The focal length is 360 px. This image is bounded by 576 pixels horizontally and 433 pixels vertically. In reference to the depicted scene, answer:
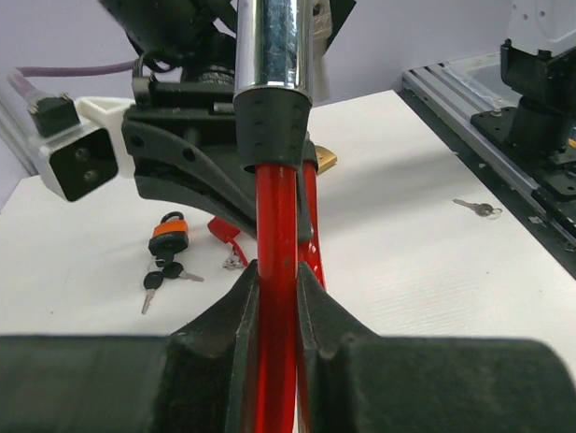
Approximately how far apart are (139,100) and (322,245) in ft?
0.86

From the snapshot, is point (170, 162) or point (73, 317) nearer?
point (170, 162)

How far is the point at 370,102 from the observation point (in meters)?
0.64

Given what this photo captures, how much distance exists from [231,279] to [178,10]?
26.1 cm

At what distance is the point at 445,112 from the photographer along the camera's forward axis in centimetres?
57.5

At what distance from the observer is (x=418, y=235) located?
0.40m

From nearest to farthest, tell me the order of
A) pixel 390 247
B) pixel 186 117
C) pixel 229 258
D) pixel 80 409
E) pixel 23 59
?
1. pixel 80 409
2. pixel 186 117
3. pixel 390 247
4. pixel 229 258
5. pixel 23 59

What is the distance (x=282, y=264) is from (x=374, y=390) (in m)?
0.07

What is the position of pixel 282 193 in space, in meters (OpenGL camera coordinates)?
(-0.002, 0.007, -0.103)

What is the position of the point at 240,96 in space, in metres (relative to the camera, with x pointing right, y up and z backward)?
(-0.013, 0.033, -0.101)

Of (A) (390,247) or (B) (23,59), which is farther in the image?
(B) (23,59)

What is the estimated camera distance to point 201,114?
0.20 m

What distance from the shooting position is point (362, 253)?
39.5cm

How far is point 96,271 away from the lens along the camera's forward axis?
1.457 feet

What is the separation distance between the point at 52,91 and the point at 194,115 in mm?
568

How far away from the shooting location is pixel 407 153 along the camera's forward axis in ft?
1.68

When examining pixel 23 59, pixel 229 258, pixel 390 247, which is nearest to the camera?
pixel 390 247

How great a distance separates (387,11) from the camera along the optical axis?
63.6 centimetres

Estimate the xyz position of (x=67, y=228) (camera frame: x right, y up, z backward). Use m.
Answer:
(-0.317, -0.017, -0.518)

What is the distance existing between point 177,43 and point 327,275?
0.25 metres

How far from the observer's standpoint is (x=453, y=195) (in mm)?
435

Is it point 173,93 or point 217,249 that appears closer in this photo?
point 173,93

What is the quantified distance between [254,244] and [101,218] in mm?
250
